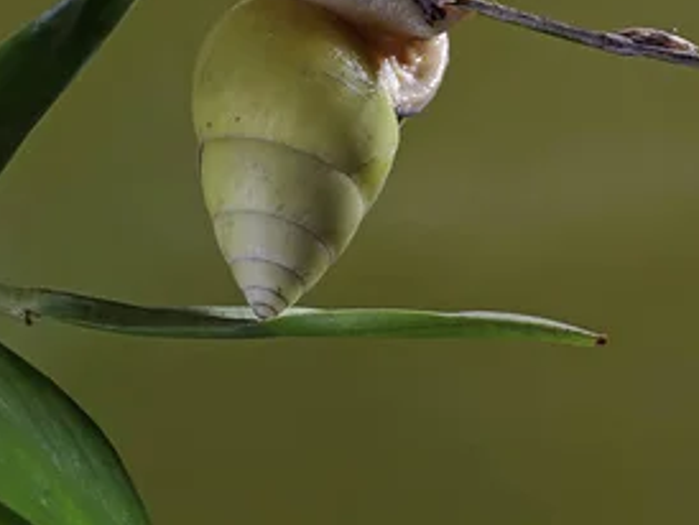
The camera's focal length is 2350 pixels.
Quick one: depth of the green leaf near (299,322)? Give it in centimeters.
25 centimeters
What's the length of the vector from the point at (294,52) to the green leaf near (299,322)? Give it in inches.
1 inch
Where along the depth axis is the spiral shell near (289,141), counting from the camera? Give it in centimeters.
25 centimeters
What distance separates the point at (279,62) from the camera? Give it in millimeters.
252 millimeters
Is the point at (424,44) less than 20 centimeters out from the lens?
no
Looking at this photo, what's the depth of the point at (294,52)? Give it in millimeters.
253 millimeters
